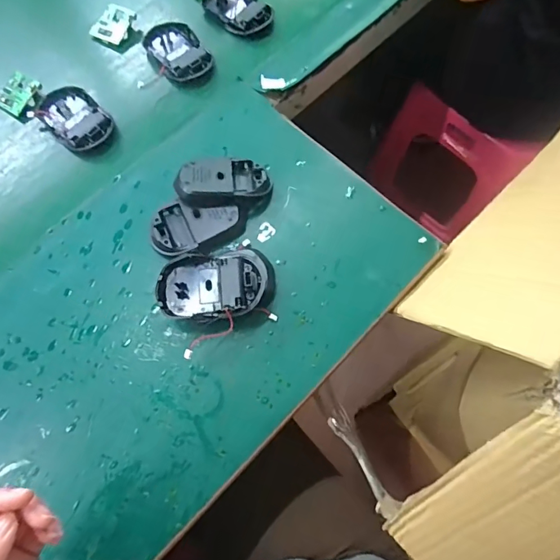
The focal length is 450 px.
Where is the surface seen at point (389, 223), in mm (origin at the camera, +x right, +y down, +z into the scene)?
(112, -58, 461)

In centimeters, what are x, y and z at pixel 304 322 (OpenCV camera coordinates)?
(2.3, 4.0, 42.3)

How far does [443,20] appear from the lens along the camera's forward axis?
2.322 ft

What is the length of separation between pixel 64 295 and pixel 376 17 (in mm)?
483

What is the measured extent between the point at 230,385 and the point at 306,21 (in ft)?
1.49

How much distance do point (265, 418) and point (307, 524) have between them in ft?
0.55

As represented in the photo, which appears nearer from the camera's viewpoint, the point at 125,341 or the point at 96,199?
the point at 125,341

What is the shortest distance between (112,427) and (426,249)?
338 mm

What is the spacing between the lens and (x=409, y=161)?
1.03 metres

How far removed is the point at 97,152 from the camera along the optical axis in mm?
489

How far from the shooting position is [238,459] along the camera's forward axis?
0.38 m

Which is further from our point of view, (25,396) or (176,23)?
(176,23)

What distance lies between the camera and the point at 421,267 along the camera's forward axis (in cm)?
44.0

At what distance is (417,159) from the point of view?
101.7 cm

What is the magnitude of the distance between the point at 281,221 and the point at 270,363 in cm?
14.7

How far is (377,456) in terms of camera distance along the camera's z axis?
103.0 cm

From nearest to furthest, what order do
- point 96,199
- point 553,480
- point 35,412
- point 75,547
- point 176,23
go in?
point 553,480
point 75,547
point 35,412
point 96,199
point 176,23

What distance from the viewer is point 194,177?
0.44m

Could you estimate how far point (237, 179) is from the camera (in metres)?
0.45

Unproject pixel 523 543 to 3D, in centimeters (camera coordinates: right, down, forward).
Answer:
(16.9, 18.4, 31.2)

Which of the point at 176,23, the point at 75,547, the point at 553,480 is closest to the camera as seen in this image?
the point at 553,480

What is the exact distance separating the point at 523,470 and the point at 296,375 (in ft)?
0.61

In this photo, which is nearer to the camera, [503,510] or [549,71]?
[503,510]
